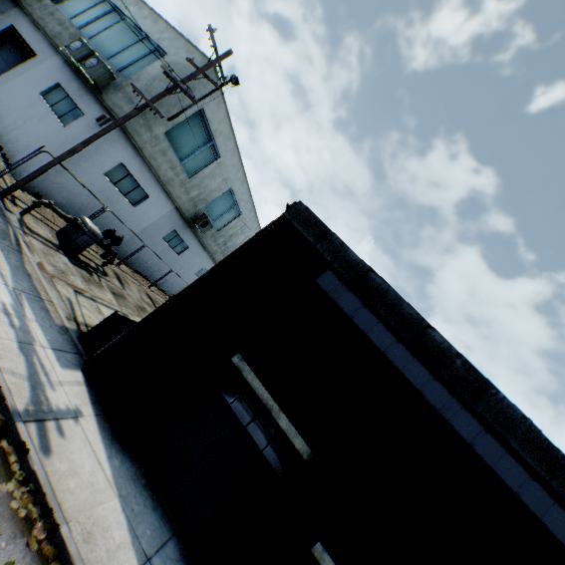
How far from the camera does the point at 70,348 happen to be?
8.10 meters

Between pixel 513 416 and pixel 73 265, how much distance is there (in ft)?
47.8

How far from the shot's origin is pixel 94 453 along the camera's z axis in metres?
6.26

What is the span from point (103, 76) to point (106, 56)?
287cm

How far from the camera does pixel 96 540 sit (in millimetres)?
4992

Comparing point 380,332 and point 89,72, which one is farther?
point 89,72

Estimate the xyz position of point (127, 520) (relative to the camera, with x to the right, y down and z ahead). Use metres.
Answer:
(-2.83, 4.32, 5.83)

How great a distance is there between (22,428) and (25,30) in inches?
861

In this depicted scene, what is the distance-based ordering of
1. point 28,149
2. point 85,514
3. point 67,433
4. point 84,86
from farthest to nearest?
point 84,86 → point 28,149 → point 67,433 → point 85,514

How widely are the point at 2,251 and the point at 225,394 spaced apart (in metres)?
7.07

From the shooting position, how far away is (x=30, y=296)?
8.12m

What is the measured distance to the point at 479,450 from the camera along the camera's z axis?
17.9 feet

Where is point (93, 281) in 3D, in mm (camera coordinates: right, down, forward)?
(-7830, -59, 13103)

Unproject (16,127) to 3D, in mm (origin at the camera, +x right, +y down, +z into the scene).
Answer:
(-12104, -7091, 14268)

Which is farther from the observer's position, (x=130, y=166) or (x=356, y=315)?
(x=130, y=166)

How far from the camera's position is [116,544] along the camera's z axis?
17.3 ft

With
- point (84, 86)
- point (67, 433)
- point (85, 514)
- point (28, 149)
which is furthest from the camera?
point (84, 86)

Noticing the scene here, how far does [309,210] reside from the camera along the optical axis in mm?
8838

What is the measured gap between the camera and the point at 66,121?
14.4 metres

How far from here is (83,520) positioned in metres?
5.03

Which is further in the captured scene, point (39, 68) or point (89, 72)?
point (39, 68)

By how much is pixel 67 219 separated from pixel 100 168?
355 centimetres

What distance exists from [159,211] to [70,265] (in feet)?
26.7
